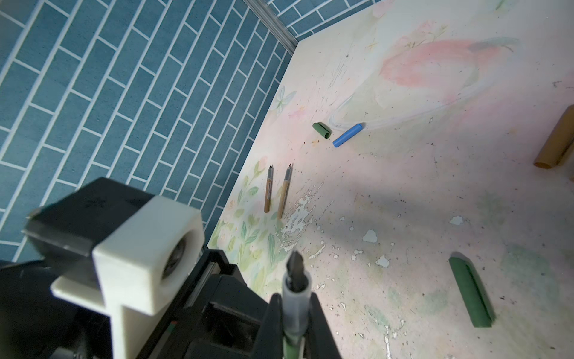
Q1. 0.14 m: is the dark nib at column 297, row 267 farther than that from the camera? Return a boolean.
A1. false

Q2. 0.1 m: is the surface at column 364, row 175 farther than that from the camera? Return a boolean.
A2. true

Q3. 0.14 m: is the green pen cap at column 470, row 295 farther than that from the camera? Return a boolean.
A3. true

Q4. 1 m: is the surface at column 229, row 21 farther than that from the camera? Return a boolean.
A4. false

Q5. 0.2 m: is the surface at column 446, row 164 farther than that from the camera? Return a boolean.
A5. true

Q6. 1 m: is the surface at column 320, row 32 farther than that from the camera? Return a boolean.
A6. false

